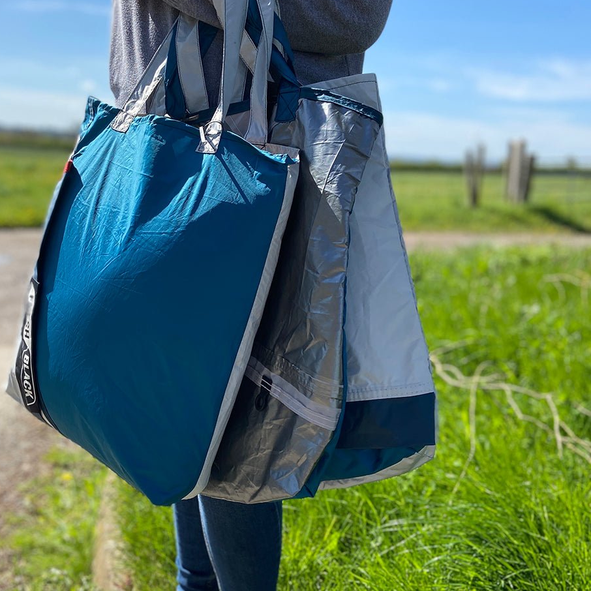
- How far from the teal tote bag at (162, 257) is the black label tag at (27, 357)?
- 25 cm
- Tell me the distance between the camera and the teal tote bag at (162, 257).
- 129 cm
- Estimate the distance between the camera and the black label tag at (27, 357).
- 142 cm
